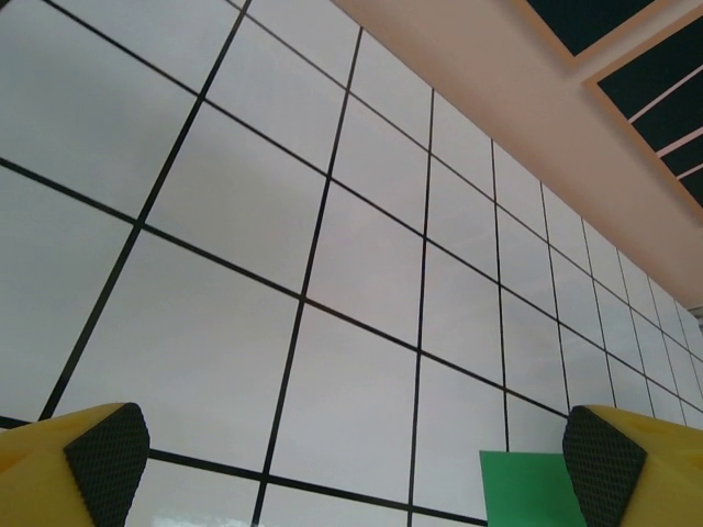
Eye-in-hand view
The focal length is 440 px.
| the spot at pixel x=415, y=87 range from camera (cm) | 44 |
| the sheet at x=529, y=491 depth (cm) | 32 |
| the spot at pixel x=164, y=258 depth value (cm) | 22 |
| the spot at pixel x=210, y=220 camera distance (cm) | 25 |
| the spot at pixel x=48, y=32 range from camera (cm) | 23 |
